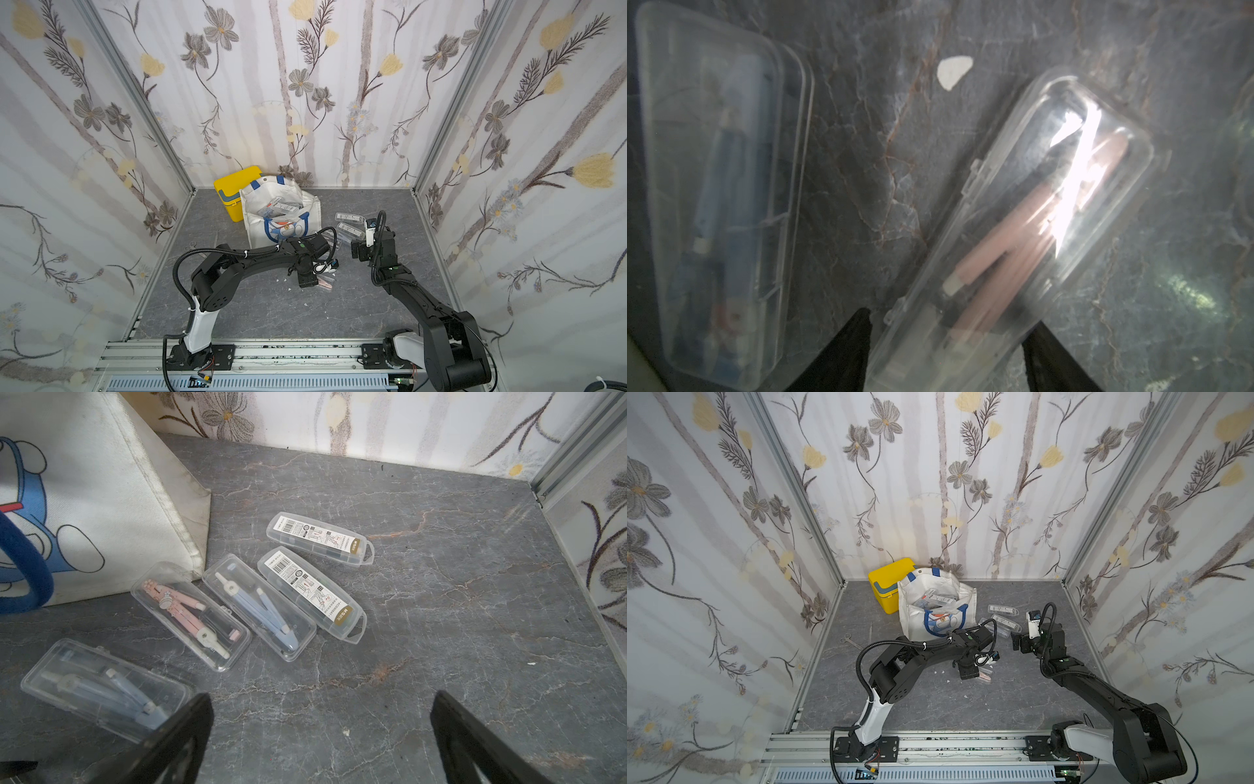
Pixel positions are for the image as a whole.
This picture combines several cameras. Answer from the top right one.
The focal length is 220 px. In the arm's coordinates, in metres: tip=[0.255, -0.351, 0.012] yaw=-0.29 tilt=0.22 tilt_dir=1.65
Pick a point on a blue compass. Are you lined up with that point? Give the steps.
Blue compass: at (722, 203)
Where the gripper would land: (946, 315)
Error right in the image ≈ -0.090 m
Error up in the image ≈ 0.047 m
Image right, in the arm's axes = (cos(yaw), sin(yaw)) = (cos(-0.29), sin(-0.29)) = (0.958, -0.286)
Image up, in the arm's axes = (-sin(yaw), cos(yaw)) = (0.286, 0.958)
Move = error right · image right + error up · image up = -0.090 · (0.958, -0.286) + 0.047 · (0.286, 0.958) = (-0.073, 0.071) m
New position = tip + move = (0.255, -0.351) + (-0.073, 0.071) = (0.182, -0.280) m
Distance to move = √((-0.073)² + 0.071²) = 0.102 m
Lined up (within 0.02 m)? 0.102 ≥ 0.02, so no
